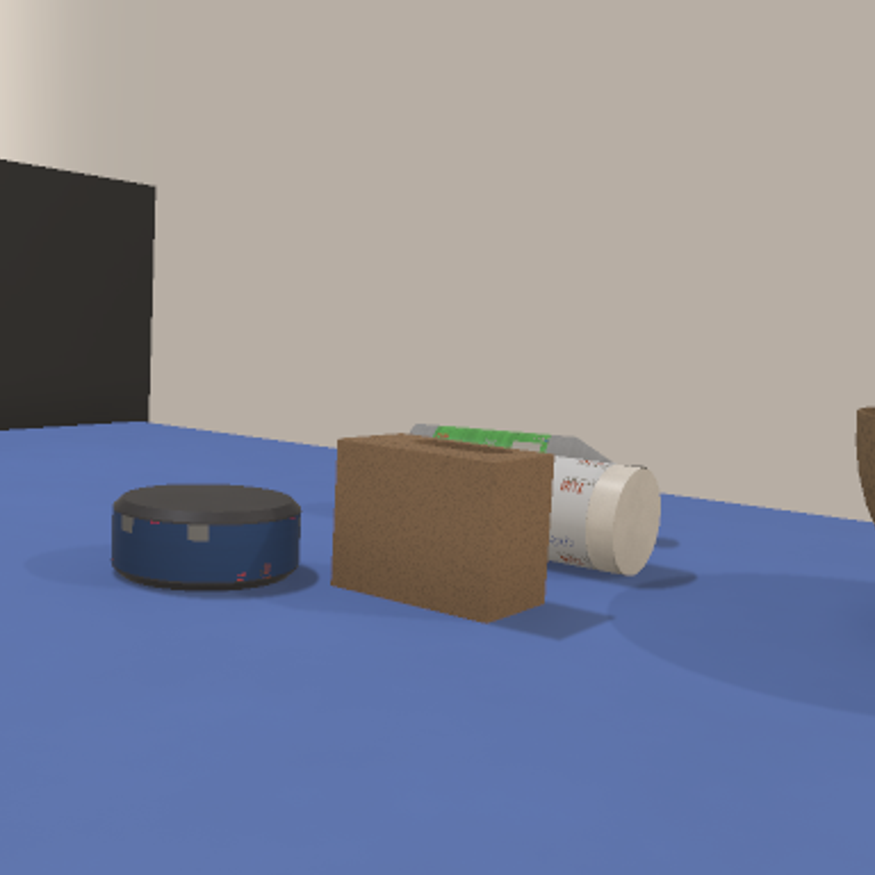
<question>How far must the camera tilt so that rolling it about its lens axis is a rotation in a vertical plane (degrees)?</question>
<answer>roughly 6°</answer>
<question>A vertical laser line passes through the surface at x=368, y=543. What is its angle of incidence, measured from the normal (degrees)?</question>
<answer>roughly 90°</answer>
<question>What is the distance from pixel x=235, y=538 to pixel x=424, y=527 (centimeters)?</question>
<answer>roughly 8 cm</answer>
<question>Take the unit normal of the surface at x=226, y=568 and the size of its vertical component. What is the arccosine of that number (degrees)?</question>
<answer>roughly 90°</answer>
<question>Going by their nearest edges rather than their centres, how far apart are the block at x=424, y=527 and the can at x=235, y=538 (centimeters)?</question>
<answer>roughly 2 cm</answer>
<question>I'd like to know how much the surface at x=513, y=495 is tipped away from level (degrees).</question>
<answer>roughly 90°</answer>
